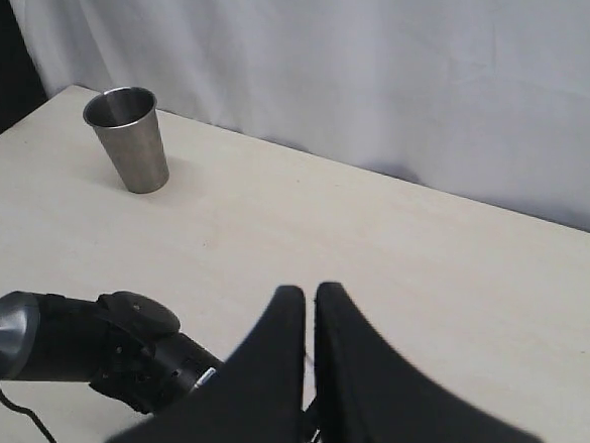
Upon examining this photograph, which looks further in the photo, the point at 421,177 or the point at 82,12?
the point at 82,12

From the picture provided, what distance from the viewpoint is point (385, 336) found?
52.5 cm

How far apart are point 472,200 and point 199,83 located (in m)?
0.429

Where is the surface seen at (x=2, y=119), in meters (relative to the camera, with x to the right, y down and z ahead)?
(-0.517, -0.180, 0.878)

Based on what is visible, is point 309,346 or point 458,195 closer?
point 309,346

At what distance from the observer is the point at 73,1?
751 millimetres

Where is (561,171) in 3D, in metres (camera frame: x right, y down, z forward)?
(0.308, -0.059, 0.582)

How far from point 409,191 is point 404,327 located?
0.682ft

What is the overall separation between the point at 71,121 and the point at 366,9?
0.535 meters

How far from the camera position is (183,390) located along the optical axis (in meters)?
0.331

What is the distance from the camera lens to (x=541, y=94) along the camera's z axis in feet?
1.732

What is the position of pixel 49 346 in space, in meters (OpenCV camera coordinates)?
(-0.153, 0.078, 0.316)

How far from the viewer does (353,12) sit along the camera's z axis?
0.557 metres

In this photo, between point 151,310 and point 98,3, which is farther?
point 98,3

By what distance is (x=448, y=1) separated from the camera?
50.3cm

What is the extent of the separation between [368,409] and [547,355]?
1.670 feet

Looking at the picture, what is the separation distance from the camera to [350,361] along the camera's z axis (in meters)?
0.081

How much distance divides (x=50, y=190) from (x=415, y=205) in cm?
50.9

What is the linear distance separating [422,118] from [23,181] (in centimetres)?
57.0

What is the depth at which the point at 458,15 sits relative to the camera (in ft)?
1.667

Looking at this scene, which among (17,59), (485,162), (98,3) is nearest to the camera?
(485,162)

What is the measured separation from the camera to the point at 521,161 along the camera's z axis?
1.955 ft

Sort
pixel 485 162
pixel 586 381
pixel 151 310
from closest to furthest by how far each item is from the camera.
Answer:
pixel 151 310, pixel 586 381, pixel 485 162
